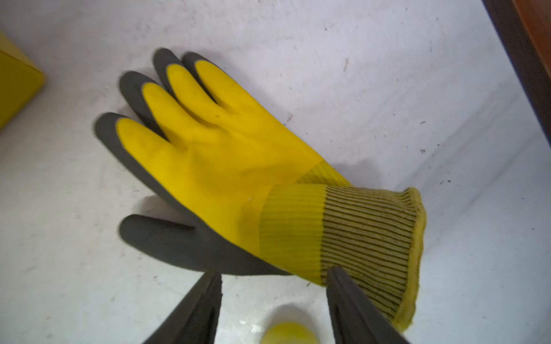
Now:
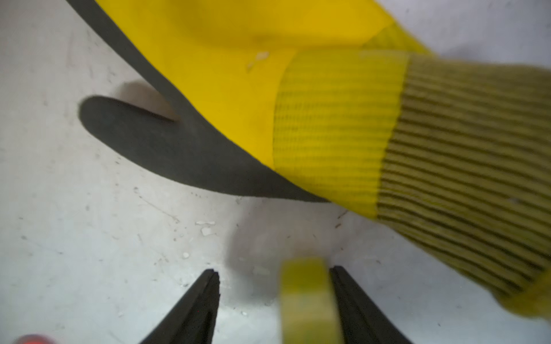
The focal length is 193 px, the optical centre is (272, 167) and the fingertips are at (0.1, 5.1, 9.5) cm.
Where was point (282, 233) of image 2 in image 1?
[270, 296]
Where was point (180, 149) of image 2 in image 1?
[196, 249]
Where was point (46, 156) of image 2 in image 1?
[77, 260]
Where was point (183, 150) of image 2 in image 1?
[198, 250]
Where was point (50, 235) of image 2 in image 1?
[76, 330]
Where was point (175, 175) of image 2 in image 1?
[192, 266]
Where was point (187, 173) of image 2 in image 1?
[201, 265]
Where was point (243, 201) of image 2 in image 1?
[240, 277]
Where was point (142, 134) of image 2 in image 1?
[169, 242]
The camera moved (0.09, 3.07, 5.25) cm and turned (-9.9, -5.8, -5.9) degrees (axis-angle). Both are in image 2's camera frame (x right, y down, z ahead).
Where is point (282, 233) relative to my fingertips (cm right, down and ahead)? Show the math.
Match in image 1: (270, 296)
Lens distortion: small, but non-square pixels can throw off triangulation
Estimated depth ≈ 10.4 cm
Right of the camera ≈ 0.5 cm
Down from the camera ≈ 3.3 cm
Offset = (right, down, depth) − fingertips = (0.5, 3.3, 10.4) − (0.1, 5.1, 9.5) = (0.4, -1.8, 0.9) cm
Between the fingers? no
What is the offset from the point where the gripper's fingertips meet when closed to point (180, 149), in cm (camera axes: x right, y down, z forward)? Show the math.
Match in image 1: (196, 249)
Lens distortion: small, but non-square pixels can throw off triangulation
Estimated depth ≈ 8.7 cm
Right of the camera = (x − centre x) × depth ÷ focal length = (180 − 272) × 8.7 ÷ 193 = -4.1 cm
Down from the camera = (y − centre y) × depth ÷ focal length = (149 − 167) × 8.7 ÷ 193 = -0.8 cm
Offset = (right, down, depth) − fingertips = (-4.1, -0.8, 8.7) − (0.1, 5.1, 9.5) = (-4.2, -5.9, -0.8) cm
Between the fingers? no
